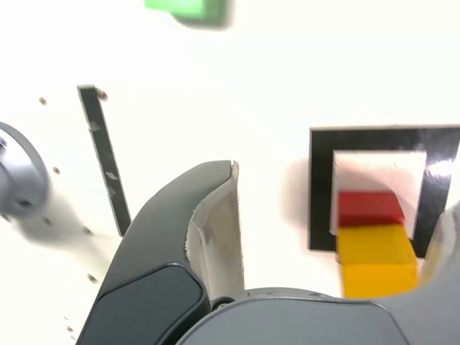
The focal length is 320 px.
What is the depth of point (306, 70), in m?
0.213
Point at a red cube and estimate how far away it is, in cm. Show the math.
Pixel: (369, 206)
Opposite edges: (337, 208), (401, 208)
Size in the image = 401 − 337 = 64 px
Actual size ≈ 4.2 cm
Depth = focal length × actual size / size in the image = 320 × 4.2 / 64 = 21.0 cm
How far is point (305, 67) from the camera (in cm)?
21.3
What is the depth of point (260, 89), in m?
0.227
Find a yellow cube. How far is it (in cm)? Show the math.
Pixel: (379, 259)
Opposite edges: (342, 263), (416, 257)
Size in the image = √((416 − 342)² + (263 − 257)²) = 74 px
Actual size ≈ 3.9 cm
Depth = focal length × actual size / size in the image = 320 × 3.9 / 74 = 16.9 cm
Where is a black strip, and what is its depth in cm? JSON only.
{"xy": [105, 169], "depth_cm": 29.3}
